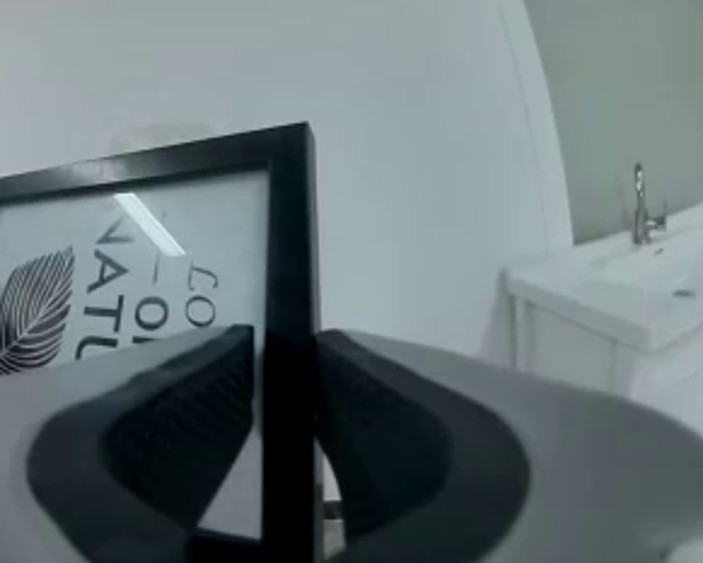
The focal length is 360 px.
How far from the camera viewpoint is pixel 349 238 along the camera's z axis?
1.133 metres

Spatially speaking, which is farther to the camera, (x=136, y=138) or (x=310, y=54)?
(x=310, y=54)

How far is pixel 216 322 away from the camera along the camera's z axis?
122 mm

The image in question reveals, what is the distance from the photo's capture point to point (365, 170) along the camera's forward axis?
1.091m

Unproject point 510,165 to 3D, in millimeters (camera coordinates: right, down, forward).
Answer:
(535, -348, 1146)

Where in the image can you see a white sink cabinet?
[684, 291]

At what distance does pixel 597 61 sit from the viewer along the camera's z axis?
4.119 ft

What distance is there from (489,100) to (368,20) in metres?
0.482

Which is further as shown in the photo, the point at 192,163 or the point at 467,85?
the point at 467,85

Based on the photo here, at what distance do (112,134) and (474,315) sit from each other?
1338mm

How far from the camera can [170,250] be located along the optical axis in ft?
0.408

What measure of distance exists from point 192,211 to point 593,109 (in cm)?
169.5

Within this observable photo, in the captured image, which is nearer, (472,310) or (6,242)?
(6,242)

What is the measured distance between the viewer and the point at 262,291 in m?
0.122

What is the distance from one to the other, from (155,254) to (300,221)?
0.057 metres

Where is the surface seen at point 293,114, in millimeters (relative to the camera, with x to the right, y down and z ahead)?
(-169, -502, 1023)

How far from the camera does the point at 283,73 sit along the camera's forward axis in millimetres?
986

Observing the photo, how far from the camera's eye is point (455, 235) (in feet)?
3.847
